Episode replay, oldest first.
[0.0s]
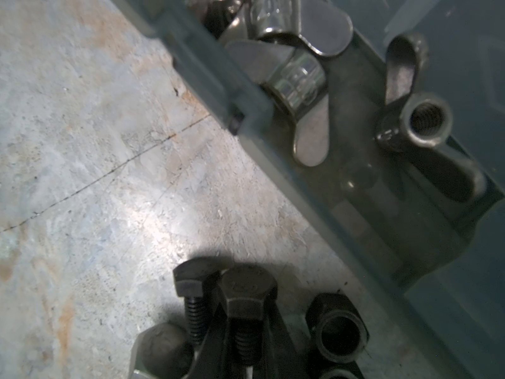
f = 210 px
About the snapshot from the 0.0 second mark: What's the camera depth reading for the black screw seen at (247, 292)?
7.9 centimeters.
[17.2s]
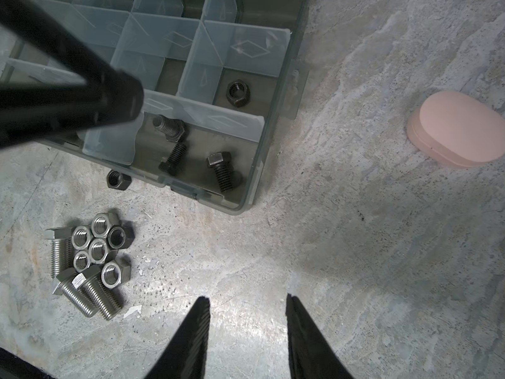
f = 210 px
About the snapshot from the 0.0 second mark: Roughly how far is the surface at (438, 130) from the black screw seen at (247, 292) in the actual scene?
8.6 centimeters.
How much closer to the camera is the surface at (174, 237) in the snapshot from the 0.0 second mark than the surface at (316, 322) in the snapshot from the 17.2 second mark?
8.0 centimeters.
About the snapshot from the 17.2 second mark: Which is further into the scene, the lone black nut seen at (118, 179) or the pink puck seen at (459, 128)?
The lone black nut.
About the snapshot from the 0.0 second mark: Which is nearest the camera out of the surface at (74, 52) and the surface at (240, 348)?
The surface at (240, 348).
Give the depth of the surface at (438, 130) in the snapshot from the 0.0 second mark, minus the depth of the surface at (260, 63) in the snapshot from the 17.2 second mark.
-12.0 centimeters.
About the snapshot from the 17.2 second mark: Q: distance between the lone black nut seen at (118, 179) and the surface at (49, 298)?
14.5 centimeters.
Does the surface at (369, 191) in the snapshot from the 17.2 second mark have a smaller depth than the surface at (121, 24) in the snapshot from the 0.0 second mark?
No.
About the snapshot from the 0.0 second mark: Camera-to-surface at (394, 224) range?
9.2 centimeters.
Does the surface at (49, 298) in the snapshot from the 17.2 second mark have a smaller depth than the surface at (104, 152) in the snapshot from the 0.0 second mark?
No.
